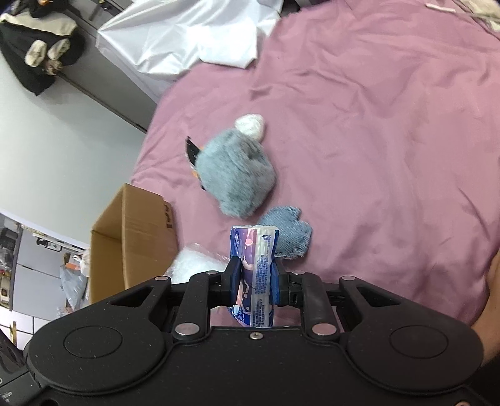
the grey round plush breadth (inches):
3
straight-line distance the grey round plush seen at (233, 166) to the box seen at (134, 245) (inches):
6
